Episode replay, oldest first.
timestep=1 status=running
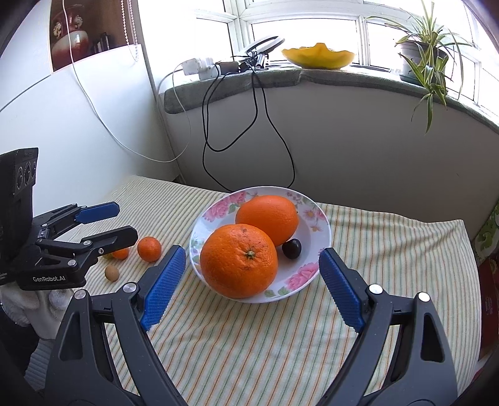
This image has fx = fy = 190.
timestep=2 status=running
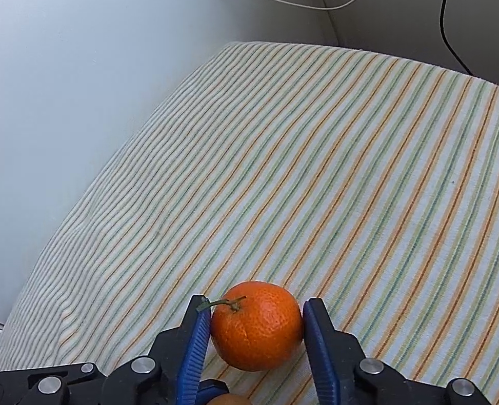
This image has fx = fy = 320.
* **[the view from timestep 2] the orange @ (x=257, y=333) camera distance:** 10 cm
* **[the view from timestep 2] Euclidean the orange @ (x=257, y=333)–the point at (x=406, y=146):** 11 cm
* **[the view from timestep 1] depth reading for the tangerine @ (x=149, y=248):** 24 cm
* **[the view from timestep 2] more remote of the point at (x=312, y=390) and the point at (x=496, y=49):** the point at (x=496, y=49)
